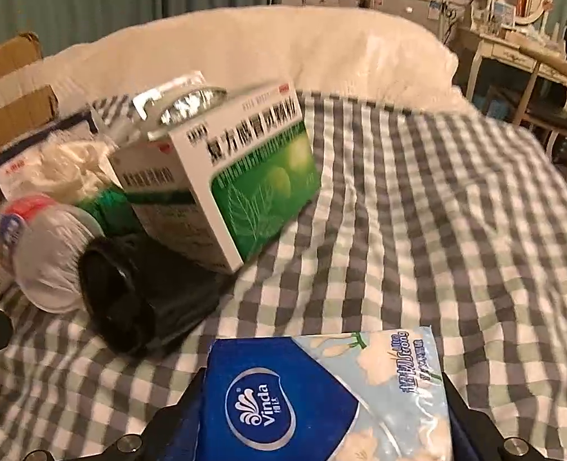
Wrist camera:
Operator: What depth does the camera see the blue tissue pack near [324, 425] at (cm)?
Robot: 8.2cm
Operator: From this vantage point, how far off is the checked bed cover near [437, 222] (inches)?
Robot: 7.7in
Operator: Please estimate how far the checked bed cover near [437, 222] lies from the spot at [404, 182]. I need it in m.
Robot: 0.061m
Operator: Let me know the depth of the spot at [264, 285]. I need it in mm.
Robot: 181mm
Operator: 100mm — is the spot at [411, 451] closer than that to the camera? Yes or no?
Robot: Yes
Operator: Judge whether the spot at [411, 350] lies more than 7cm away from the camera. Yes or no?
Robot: Yes
